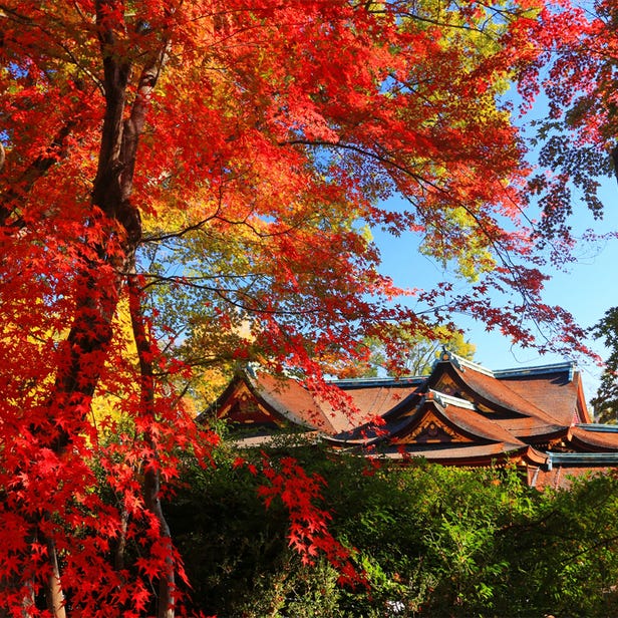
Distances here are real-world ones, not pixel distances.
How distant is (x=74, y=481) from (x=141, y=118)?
10.8ft

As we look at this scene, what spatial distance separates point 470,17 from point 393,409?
1033cm

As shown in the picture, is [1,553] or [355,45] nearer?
[1,553]

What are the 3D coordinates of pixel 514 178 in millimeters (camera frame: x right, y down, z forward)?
(2993, -1910, 8797)

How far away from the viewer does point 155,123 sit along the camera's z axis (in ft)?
21.7

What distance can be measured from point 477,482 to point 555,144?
13.9 feet

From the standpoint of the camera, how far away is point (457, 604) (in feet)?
19.5

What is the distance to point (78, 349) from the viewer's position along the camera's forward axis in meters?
4.83

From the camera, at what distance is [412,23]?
10430mm

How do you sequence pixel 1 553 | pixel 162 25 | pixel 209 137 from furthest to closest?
pixel 209 137 > pixel 162 25 > pixel 1 553

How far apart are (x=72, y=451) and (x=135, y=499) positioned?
25.0 inches

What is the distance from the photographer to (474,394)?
54.7 ft

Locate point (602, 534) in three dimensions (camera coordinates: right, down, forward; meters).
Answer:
(3.15, 2.41, 6.46)

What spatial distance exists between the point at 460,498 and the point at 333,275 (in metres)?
2.94

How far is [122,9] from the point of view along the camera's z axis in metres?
5.41

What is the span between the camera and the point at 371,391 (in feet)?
68.0

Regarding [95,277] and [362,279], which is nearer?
[95,277]

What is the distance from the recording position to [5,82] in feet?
25.6

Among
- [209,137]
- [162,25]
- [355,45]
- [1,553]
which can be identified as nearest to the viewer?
[1,553]

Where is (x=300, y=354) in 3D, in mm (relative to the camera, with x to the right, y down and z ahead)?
(-85, 453, 5980)

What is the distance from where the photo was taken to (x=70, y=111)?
25.1ft

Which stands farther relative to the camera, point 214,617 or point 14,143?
point 14,143

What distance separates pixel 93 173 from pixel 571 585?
7.38 m
